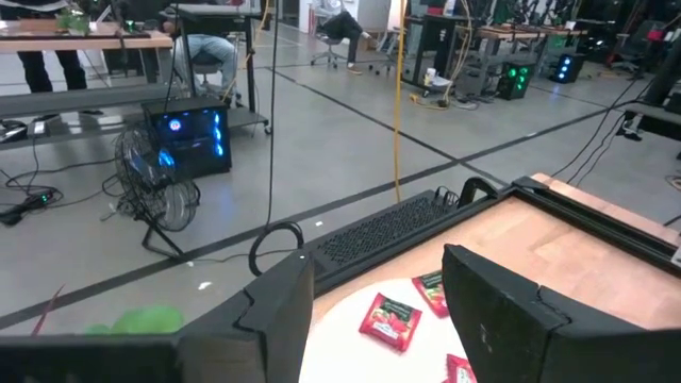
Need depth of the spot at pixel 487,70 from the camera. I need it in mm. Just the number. 4548
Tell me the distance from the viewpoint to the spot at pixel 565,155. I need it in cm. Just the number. 327.5
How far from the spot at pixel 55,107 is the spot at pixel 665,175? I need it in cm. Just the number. 463.2
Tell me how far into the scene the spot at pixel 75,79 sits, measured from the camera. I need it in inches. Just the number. 105.2
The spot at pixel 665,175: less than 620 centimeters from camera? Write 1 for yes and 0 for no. 1
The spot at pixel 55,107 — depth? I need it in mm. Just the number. 1953
